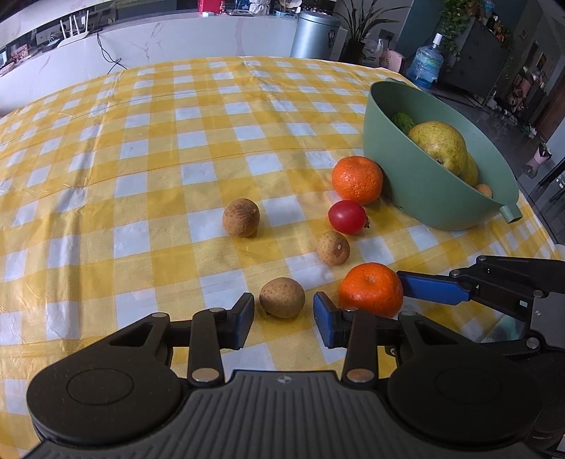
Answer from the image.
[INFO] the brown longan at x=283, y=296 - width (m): 0.028
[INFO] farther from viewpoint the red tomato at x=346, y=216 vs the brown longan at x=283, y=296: red tomato
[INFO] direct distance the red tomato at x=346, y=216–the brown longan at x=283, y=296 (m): 0.084
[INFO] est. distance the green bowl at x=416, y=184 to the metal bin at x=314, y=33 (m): 1.472
